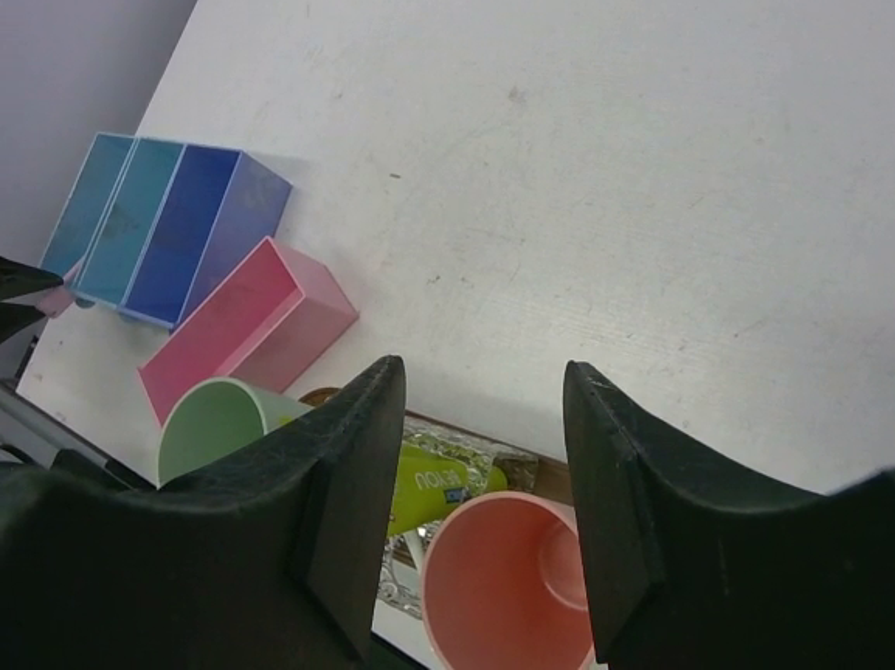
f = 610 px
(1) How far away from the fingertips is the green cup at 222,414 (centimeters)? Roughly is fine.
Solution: 31 centimeters
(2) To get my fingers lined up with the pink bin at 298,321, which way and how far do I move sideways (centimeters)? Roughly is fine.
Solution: left 15 centimeters
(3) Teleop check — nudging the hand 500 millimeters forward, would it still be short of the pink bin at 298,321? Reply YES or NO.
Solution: NO
